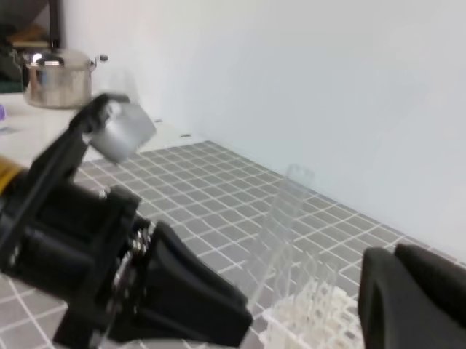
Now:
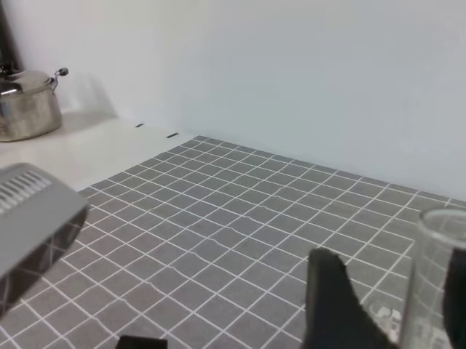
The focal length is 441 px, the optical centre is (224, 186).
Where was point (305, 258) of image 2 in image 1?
[273, 249]
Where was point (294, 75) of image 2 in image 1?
[301, 106]
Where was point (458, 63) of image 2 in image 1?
[431, 124]
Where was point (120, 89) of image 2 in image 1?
[149, 86]
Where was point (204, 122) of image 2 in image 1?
[216, 130]
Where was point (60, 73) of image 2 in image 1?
[101, 58]
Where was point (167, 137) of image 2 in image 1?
[181, 136]
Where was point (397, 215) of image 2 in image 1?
[357, 237]
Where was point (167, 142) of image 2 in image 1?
[180, 140]
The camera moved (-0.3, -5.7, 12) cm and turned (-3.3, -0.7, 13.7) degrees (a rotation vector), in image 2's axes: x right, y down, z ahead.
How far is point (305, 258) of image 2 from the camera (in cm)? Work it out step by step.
Same point in image 1: (273, 249)
Lens distortion: small
Corrected for the turn = (273, 249) rotated by (3.3, 0.7, -13.7) degrees = (289, 210)
Shift in y = 210 - 258 = -48 px
Pixels from centre = 210 - 186 = 24 px
Depth = (focal length * move down - pixels from centre * move ahead) / shift = (441 * (-5.7) - 24 * 12) / (-48) = (-2513.7 - 288) / (-48) = -2801.7 / (-48) = 58.4 cm
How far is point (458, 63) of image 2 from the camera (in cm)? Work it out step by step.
Same point in image 1: (431, 124)
Lens distortion: small
Corrected for the turn = (431, 124) rotated by (3.3, 0.7, -13.7) degrees = (416, 49)
Shift in x = 416 - 458 = -42 px
Pixels from centre = 416 - 224 = 192 px
Depth = (focal length * move right - pixels from centre * move ahead) / shift = (441 * (-0.3) - 192 * 12) / (-42) = (-132.3 - 2304) / (-42) = -2436.3 / (-42) = 58.0 cm
